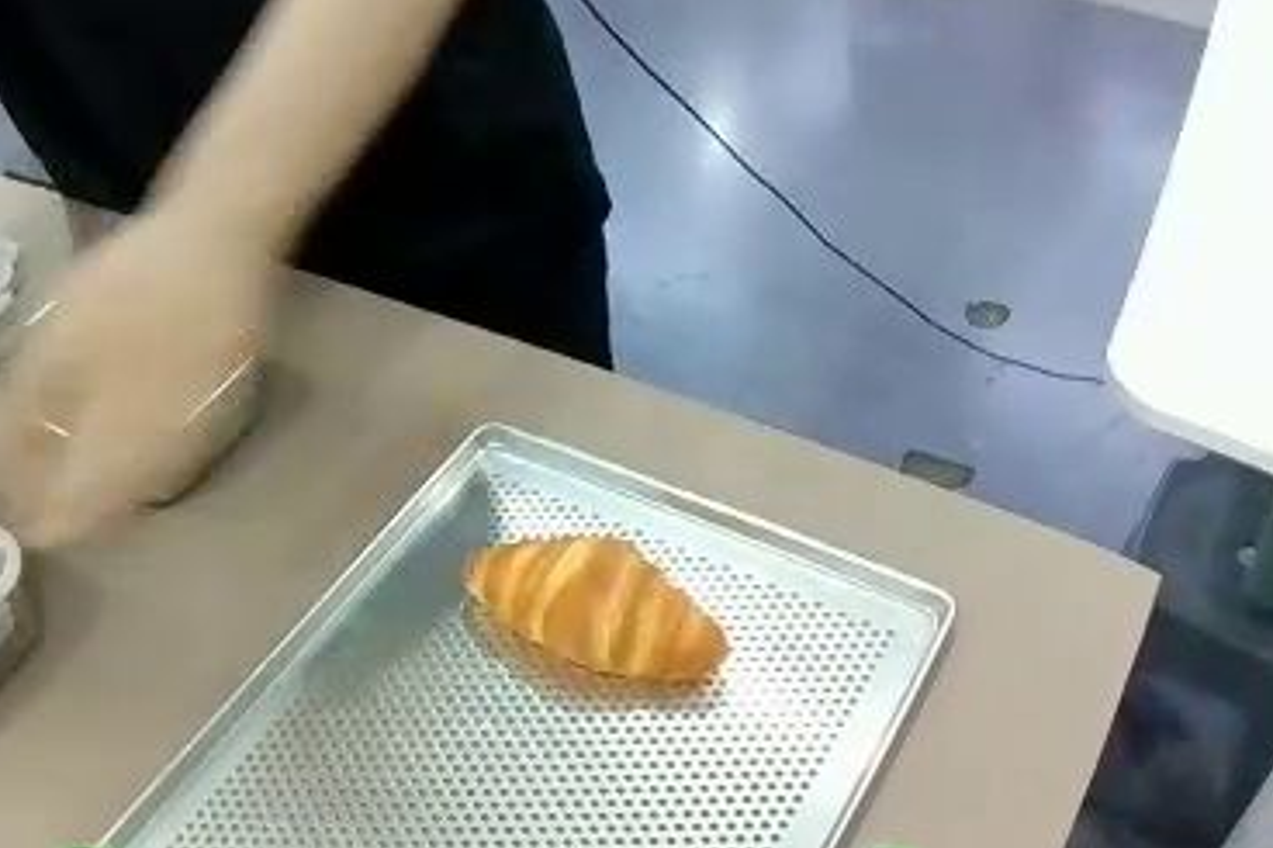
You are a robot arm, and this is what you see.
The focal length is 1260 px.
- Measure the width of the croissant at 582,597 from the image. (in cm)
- roughly 6.5 centimetres
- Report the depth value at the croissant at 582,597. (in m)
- Maybe 0.620 metres.
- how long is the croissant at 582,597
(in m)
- I'd put the croissant at 582,597 at 0.137 metres.
